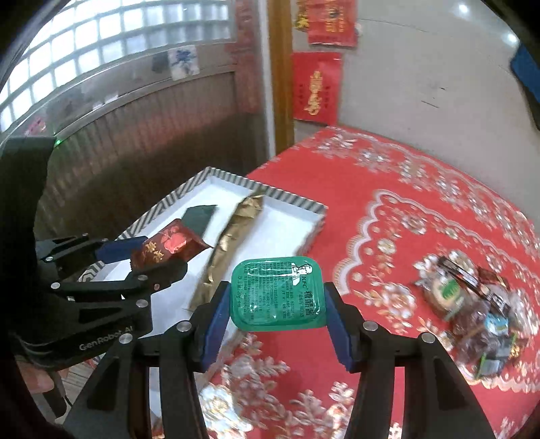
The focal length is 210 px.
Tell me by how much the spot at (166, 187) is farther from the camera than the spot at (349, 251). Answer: Something like 21.1 cm.
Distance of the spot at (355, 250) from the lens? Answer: Maybe 25.9 cm.
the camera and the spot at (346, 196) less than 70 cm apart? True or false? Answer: True
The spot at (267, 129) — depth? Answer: The camera is 68.5 cm from the spot at (267, 129).
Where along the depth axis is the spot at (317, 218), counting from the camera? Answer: Estimated at 27.8 cm.
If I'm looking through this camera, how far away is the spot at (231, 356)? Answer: The camera is 17.6 cm from the spot at (231, 356).
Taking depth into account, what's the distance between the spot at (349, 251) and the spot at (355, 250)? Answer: Roughly 0.9 cm in a straight line.
